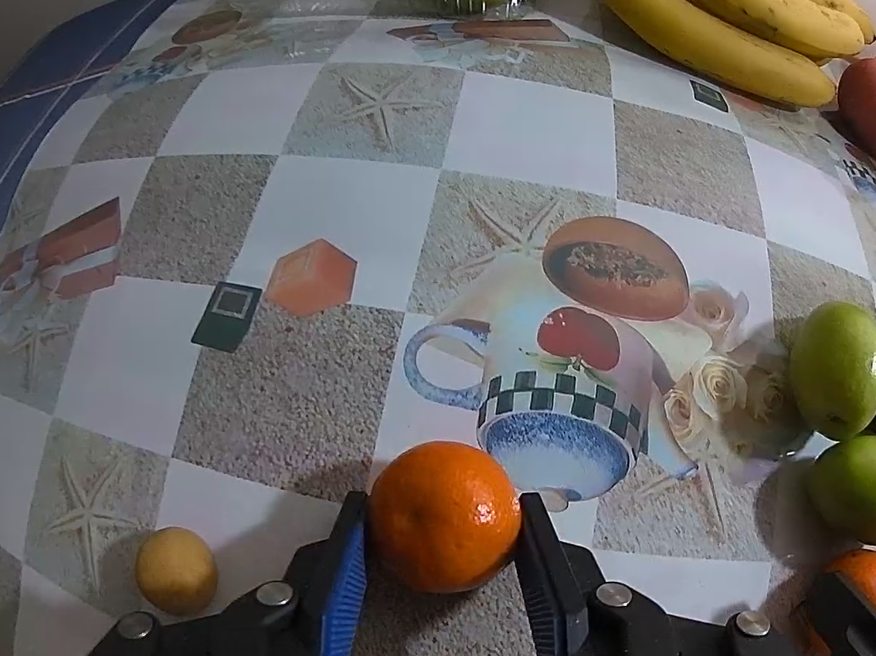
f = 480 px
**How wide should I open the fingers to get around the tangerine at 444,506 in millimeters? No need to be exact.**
Approx. 35 millimeters.

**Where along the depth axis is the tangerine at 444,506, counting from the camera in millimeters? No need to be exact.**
Approx. 99 millimeters.

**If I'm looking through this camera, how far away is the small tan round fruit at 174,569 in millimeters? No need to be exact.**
Approx. 107 millimeters.

